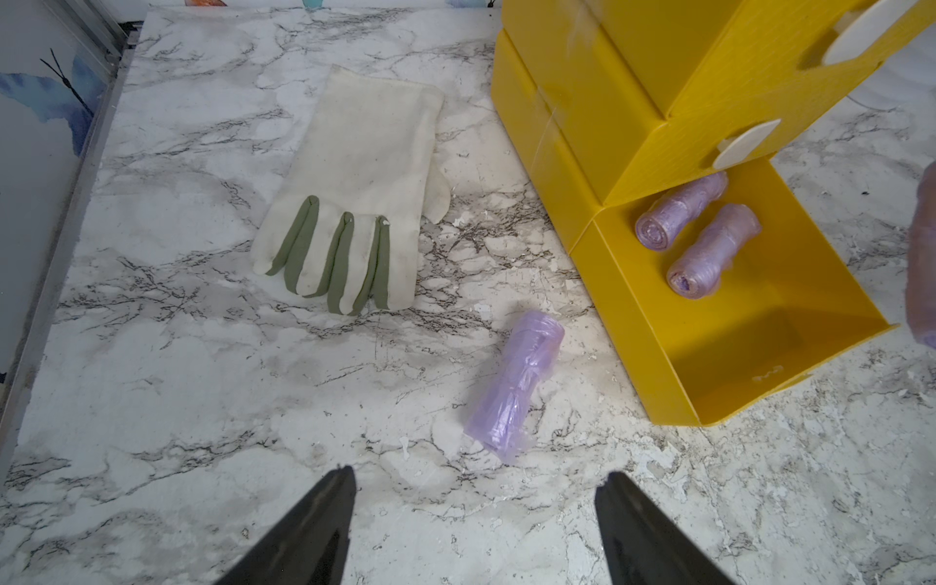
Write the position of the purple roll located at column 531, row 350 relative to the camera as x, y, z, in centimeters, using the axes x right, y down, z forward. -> (4.5, 3.7, 25.1)
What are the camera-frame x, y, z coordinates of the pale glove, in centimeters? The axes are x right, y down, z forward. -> (-12.2, -5.8, 30.0)
